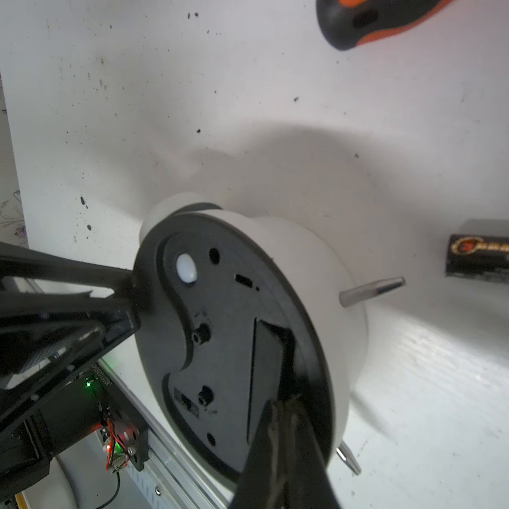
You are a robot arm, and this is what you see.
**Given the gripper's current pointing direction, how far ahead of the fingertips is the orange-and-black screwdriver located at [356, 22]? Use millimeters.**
about 50 millimeters

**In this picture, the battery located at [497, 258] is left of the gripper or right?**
right

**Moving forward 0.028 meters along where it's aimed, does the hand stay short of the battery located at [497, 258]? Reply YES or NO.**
NO

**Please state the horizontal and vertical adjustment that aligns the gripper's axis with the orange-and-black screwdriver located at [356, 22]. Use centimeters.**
right by 2.4 centimeters / up by 10.9 centimeters

